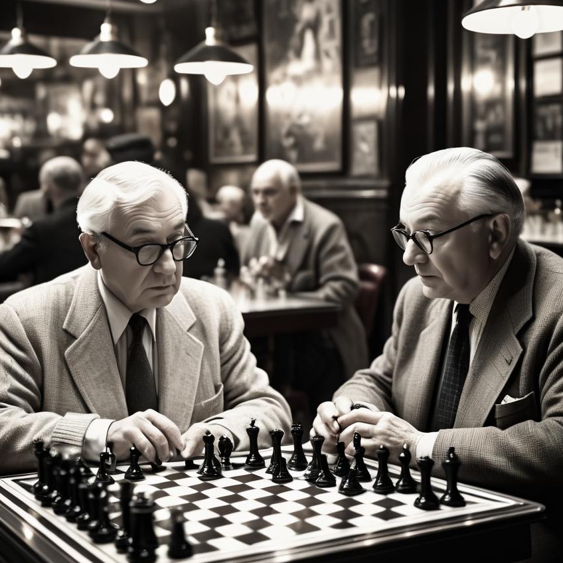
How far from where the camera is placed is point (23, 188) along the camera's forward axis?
40.2 feet

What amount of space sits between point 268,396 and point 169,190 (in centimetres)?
73

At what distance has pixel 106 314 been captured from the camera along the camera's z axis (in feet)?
8.47

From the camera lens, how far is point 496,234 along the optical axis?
2.41 meters

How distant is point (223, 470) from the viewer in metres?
2.27

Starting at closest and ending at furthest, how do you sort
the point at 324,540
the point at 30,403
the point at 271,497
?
1. the point at 324,540
2. the point at 271,497
3. the point at 30,403

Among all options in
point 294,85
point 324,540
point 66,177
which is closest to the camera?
point 324,540

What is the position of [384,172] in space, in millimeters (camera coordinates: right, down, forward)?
(934, -988, 7925)

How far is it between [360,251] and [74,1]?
658 cm

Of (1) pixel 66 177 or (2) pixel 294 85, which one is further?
(2) pixel 294 85

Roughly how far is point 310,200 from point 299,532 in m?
7.44

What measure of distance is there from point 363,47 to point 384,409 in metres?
6.08

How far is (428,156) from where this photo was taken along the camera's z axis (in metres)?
2.47

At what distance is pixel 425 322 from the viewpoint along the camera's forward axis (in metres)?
2.75

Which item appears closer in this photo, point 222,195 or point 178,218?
point 178,218

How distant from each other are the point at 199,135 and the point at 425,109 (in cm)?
522

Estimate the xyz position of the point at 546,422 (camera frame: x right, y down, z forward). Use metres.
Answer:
(0.65, 0.35, 2.15)

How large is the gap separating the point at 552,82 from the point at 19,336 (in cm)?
591

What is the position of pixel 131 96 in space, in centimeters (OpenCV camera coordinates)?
(-217, -268, 1273)

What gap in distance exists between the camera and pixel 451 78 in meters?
7.81

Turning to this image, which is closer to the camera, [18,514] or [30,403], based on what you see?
[18,514]

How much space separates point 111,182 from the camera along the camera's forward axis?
2.51 metres

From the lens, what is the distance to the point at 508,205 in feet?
7.94
